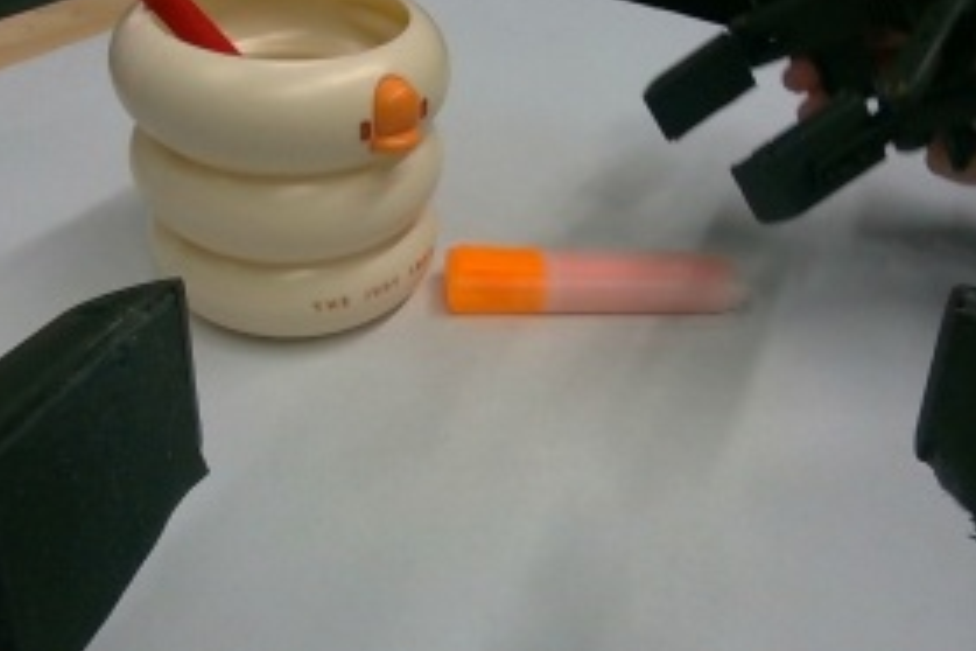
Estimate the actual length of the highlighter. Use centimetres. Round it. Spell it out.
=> Eleven centimetres
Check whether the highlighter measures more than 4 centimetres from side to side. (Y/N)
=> N
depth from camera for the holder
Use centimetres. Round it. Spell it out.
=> Twenty-one centimetres
